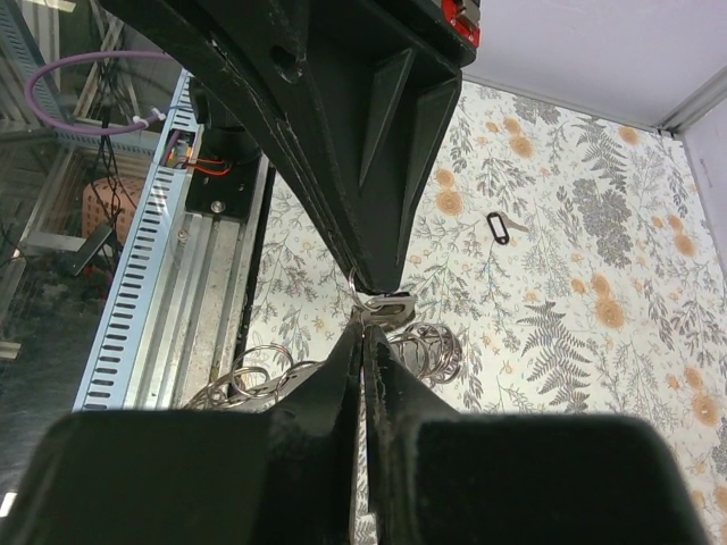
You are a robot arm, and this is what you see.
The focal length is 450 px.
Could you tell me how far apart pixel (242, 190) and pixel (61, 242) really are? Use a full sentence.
Pixel (242, 190) and pixel (61, 242) are 19.2 cm apart.
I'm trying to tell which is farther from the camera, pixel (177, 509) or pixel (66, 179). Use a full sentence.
Given pixel (177, 509) and pixel (66, 179), the farther one from the lens is pixel (66, 179).
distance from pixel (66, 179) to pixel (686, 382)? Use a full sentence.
Between pixel (66, 179) and pixel (686, 382), the distance is 80.1 cm.
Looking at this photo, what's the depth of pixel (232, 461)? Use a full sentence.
Measured from the camera, pixel (232, 461) is 3.2 cm away.
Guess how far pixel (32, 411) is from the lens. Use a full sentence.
The estimated depth of pixel (32, 411) from the camera is 38.5 cm.
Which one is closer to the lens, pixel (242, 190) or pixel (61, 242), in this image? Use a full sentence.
Of pixel (61, 242) and pixel (242, 190), the one nearer the lens is pixel (61, 242).
